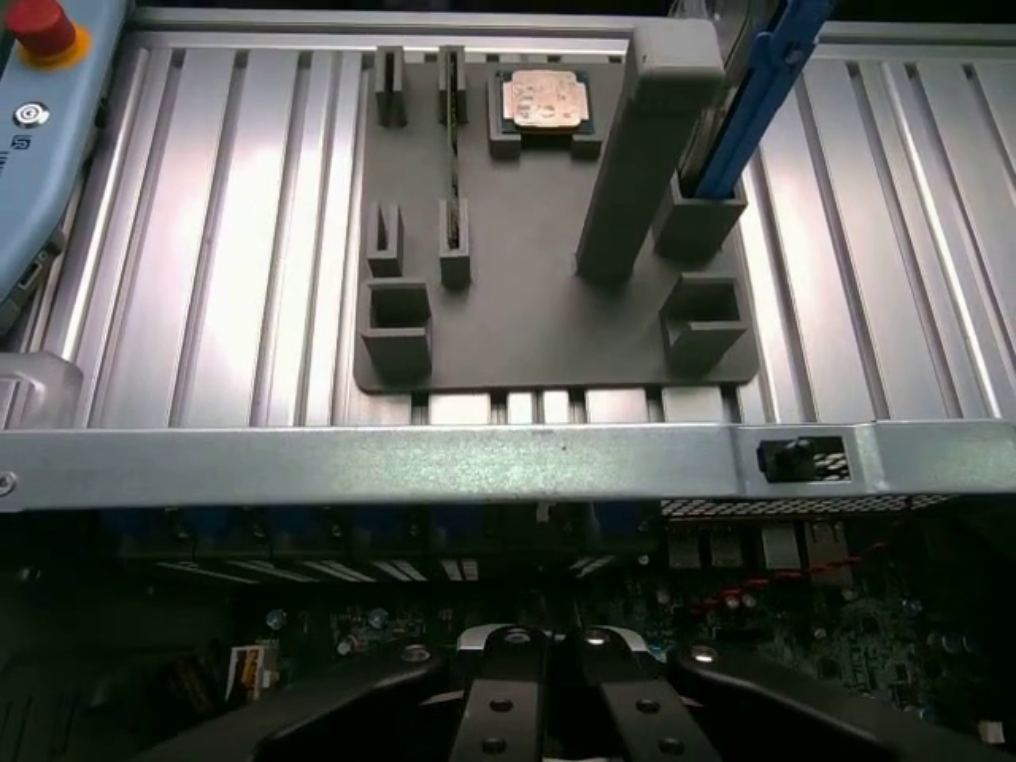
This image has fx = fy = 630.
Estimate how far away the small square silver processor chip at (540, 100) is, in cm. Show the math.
True size ≈ 5.1 cm
Edges: (502, 100), (588, 100)
Apparent size = 588 - 502 = 86 px
Depth = focal length * true size / apparent size = 630 * 5.1 / 86 = 37.4 cm
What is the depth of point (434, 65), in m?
0.395
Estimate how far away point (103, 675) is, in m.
0.169
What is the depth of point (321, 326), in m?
0.332
